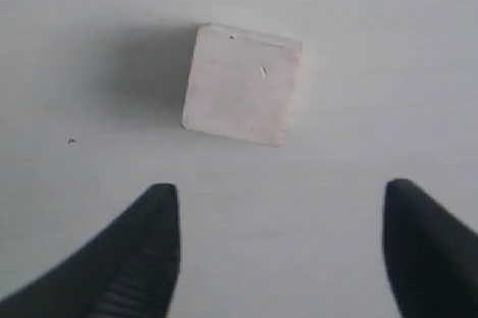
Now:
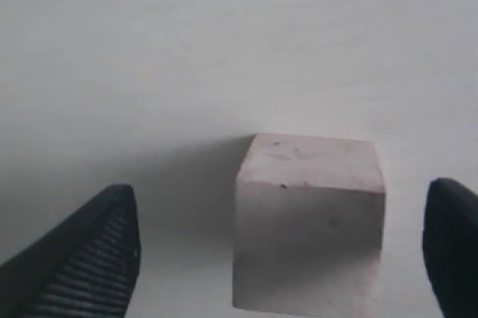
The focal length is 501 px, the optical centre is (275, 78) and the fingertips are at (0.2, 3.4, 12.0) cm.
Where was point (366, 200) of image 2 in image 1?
[288, 54]
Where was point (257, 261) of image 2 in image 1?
[204, 92]
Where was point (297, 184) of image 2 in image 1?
[241, 38]
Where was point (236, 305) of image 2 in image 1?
[184, 125]
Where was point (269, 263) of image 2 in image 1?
[213, 95]
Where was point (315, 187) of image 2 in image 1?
[253, 41]
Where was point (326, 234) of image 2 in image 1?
[257, 78]
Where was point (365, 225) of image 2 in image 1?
[285, 73]
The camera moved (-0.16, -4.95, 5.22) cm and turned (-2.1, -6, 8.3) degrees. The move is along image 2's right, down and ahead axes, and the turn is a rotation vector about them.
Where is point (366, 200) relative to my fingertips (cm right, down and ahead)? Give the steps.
In image 1: (288, 54)
Lens distortion: small
Without the rotation = (288, 54) rotated by (2.1, 6, -8.3) degrees = (336, 30)
Disparity in y = 30 - 200 = -170 px
Pixels from centre = 30 - 78 = -48 px
Depth = (focal length * move down - pixels from centre * move ahead) / disparity = (501 * (-4.95) - (-48) * 5.22) / (-170) = (-2479.95 - (-250.56)) / (-170) = -2229.39 / (-170) = 13.1 cm
Right of the camera = (x - centre x) * depth / focal length = (366 - 275) * 13.1 / 501 = 2.4 cm
Down from the camera = (y - centre y) * depth / focal length = (200 - 78) * 13.1 / 501 = 3.2 cm
From the fingertips = (right, down, depth) - fingertips = (2.4, 3.2, 13.1) - (0.2, 3.4, 12.0) = (2.2, -0.2, 1.1) cm
Between the fingers? maybe
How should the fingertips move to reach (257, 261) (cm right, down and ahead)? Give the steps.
In image 1: (204, 92)
Lens distortion: small
Without the rotation = (204, 92) rotated by (2.1, 6, -8.3) degrees = (258, 80)
Disparity in y = 80 - 261 = -181 px
Pixels from centre = 80 - 78 = 2 px
Depth = (focal length * move down - pixels from centre * move ahead) / disparity = (501 * (-4.95) - 2 * 5.22) / (-181) = (-2479.95 - 10.44) / (-181) = -2490.39 / (-181) = 13.8 cm
Right of the camera = (x - centre x) * depth / focal length = (257 - 275) * 13.8 / 501 = -0.5 cm
Down from the camera = (y - centre y) * depth / focal length = (261 - 78) * 13.8 / 501 = 5.0 cm
From the fingertips = (right, down, depth) - fingertips = (-0.5, 5.0, 13.8) - (0.2, 3.4, 12.0) = (-0.7, 1.6, 1.8) cm
Between the fingers? no
